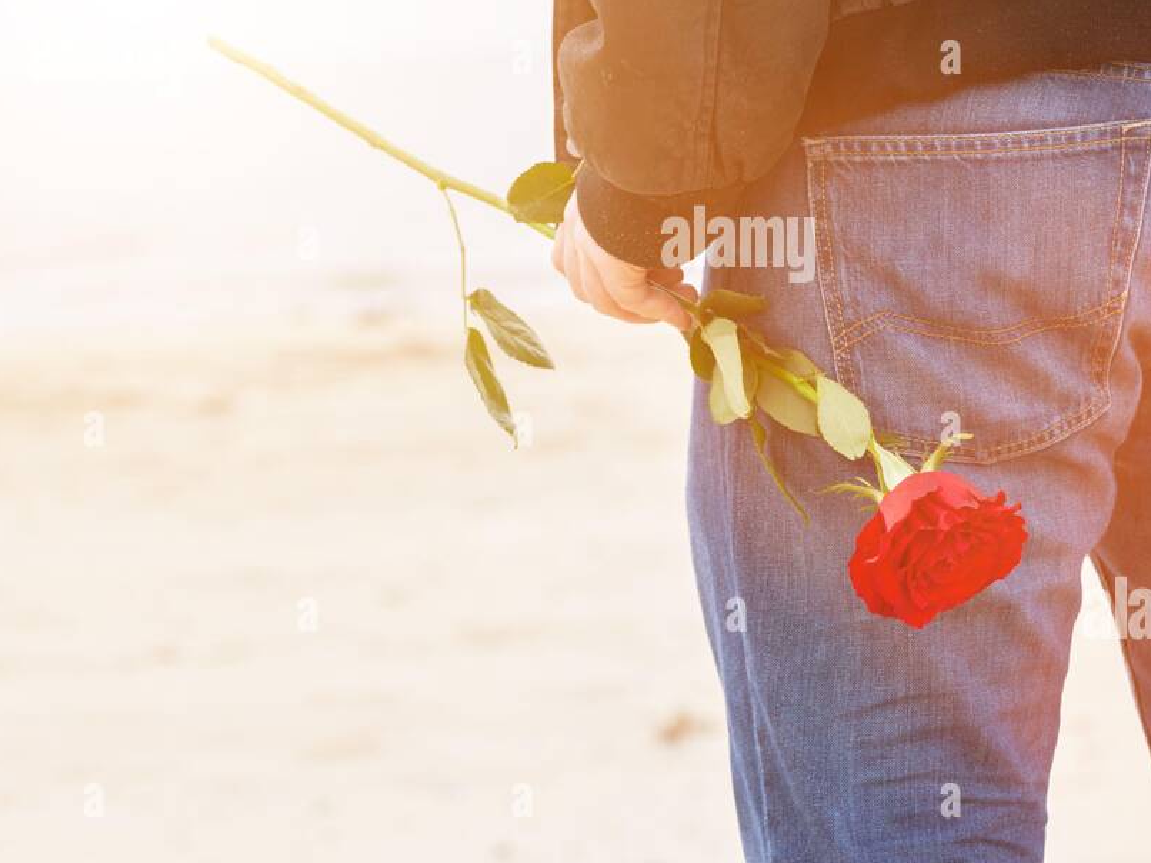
the jeans back pocket seen at x=978, y=276/the rose stem closer to camera:
jeans back pocket
